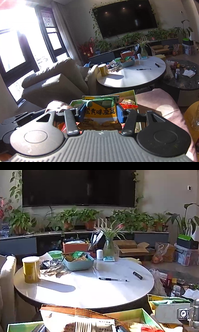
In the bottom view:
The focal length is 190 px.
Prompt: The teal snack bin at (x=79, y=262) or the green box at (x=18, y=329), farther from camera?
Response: the teal snack bin

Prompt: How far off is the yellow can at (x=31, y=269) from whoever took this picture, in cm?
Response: 87.8 centimeters

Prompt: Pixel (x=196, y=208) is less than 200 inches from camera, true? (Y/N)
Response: Y

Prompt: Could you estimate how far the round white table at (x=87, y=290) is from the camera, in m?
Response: 0.839 meters

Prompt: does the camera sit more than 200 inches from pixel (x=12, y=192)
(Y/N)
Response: N

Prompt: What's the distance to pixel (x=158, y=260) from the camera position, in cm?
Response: 263.3 centimeters

